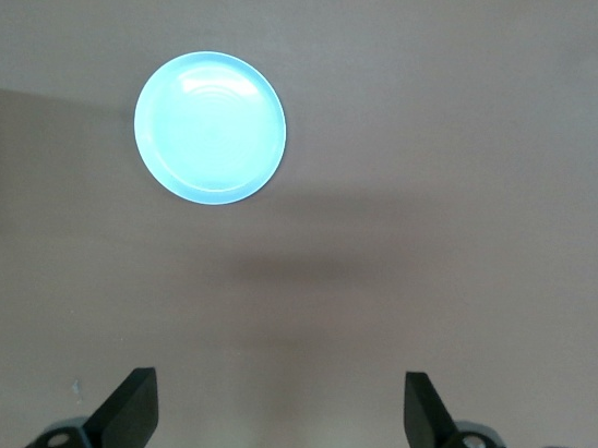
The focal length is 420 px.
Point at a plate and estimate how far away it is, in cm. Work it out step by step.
Location: (208, 123)
Edge pixels: (210, 51), (210, 204)
Size in the image = 204 − 51 = 153 px
Physical size ≈ 18.8 cm
Depth = focal length × physical size / size in the image = 420 × 18.8 / 153 = 51.6 cm
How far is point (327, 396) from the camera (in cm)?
64.5
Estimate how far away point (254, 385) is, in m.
0.633
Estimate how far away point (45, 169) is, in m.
0.539
